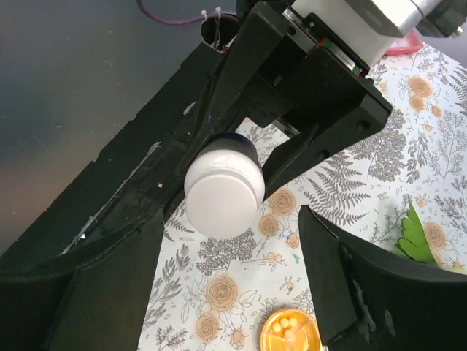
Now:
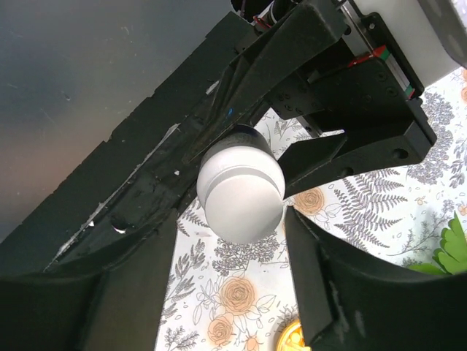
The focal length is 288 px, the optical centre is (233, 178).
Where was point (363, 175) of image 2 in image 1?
[328, 177]
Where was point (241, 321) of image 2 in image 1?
[226, 316]
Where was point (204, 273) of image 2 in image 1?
[189, 274]
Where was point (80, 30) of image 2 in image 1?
[67, 65]
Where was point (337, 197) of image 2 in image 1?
[307, 197]
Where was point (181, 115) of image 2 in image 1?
[161, 134]
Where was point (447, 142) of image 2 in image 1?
[401, 144]
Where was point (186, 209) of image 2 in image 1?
[170, 217]
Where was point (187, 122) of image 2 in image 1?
[167, 140]
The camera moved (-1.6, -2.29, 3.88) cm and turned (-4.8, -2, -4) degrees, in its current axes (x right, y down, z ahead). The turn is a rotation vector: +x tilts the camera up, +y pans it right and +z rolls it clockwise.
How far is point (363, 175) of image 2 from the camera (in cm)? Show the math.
In image 1: (328, 177)
Lens distortion: small
Without the rotation = (328, 177) rotated by (4.8, 2, 4) degrees = (340, 160)
Shift in x = 340 - 363 = -23 px
Pixels from centre = 340 - 233 = 107 px
Depth = (focal length * move right - pixels from centre * move ahead) / shift = (288 * (-1.6) - 107 * 3.88) / (-23) = (-460.8 - 415.16) / (-23) = -875.96 / (-23) = 38.1 cm
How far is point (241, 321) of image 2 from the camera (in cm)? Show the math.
In image 1: (226, 316)
Lens distortion: small
Without the rotation = (226, 316) rotated by (4.8, 2, 4) degrees = (228, 287)
Shift in y = 287 - 321 = -34 px
Pixels from centre = 287 - 178 = 109 px
Depth = (focal length * move down - pixels from centre * move ahead) / shift = (288 * (-2.29) - 109 * 3.88) / (-34) = (-659.52 - 422.92) / (-34) = -1082.44 / (-34) = 31.8 cm
